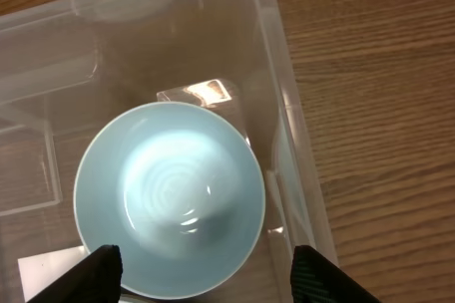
1. How far do I shift left or right to line up with the blue bowl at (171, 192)?
Left 2.2 cm
2. Give the depth of the blue bowl relative to the camera.
23.2 cm
